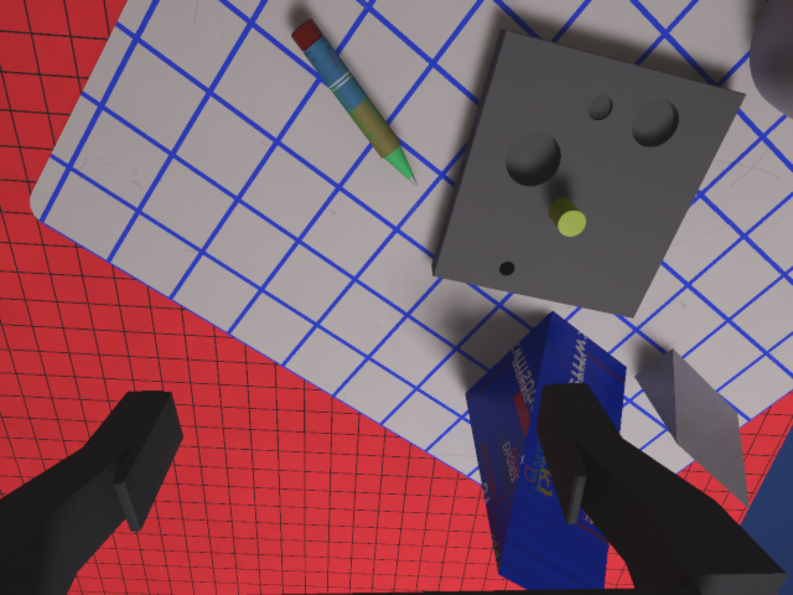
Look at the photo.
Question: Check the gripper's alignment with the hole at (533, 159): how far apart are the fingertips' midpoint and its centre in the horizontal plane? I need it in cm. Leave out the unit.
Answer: 9.4

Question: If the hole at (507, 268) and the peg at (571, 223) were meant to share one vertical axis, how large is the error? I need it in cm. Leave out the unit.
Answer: 5.1

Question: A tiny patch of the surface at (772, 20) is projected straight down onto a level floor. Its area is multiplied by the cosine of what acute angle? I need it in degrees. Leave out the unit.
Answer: 81

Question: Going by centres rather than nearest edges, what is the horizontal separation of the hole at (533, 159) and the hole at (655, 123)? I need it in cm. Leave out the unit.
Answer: 7.3

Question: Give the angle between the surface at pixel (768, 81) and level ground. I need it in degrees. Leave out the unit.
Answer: 82

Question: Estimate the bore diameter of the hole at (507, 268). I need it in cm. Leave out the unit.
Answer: 1.1

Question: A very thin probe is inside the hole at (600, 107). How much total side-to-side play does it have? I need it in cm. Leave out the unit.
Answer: 1.4

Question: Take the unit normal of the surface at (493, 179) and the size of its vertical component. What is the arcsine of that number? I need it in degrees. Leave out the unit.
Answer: 90

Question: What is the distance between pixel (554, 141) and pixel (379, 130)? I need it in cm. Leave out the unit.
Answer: 10.8

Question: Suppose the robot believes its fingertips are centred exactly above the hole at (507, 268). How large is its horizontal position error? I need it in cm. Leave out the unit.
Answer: 10.9

